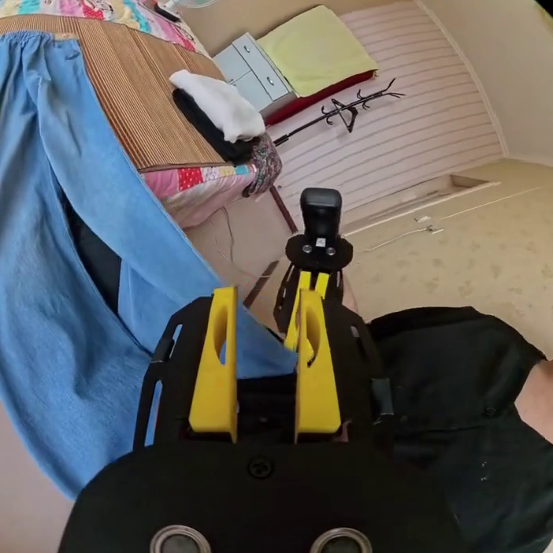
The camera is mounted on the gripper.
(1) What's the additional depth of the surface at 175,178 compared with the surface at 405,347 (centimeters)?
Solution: My estimate is 22.4 cm.
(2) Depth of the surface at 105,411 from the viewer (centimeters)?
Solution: Roughly 15.1 cm.
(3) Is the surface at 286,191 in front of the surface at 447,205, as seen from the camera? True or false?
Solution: False.
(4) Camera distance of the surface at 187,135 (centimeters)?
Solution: It's about 55.9 cm away.
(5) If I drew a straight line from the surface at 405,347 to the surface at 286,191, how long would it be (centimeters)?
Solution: It's about 249.3 cm.
